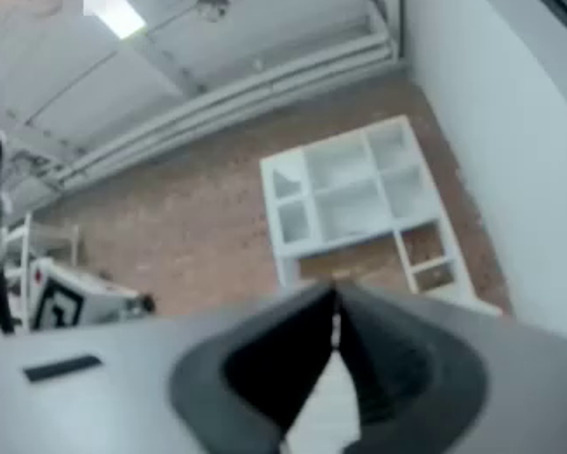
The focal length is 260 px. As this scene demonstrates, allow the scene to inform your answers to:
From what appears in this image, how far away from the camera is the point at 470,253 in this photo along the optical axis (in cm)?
143.9

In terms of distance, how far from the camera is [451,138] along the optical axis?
1475mm

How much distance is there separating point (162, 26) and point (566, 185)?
8.216 feet

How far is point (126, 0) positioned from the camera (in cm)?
101.1

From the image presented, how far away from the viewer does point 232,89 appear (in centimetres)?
178.3

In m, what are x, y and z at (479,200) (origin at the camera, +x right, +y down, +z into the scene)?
(1.258, -0.111, 1.392)

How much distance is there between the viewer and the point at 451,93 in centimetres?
119.6

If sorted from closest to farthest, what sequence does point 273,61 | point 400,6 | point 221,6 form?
point 221,6
point 400,6
point 273,61

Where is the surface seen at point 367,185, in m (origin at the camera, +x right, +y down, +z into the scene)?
(0.526, -0.250, 1.553)

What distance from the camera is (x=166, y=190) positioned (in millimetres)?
2444

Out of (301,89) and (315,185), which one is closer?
(315,185)

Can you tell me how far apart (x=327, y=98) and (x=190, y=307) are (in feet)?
6.758

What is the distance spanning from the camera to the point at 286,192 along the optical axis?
166.1cm

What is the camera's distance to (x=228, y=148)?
7.335 ft

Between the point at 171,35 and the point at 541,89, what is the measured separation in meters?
2.296

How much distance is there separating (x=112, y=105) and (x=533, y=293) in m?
3.557

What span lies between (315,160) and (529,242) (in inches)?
53.97

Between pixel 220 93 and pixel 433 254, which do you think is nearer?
pixel 433 254

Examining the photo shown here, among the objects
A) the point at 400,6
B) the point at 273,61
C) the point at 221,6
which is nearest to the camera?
the point at 221,6

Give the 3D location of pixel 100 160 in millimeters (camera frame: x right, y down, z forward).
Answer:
(-1953, -583, 2504)

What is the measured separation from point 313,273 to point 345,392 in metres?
0.865

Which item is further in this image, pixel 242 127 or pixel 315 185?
pixel 242 127

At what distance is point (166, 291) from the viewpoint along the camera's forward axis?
2.289 metres
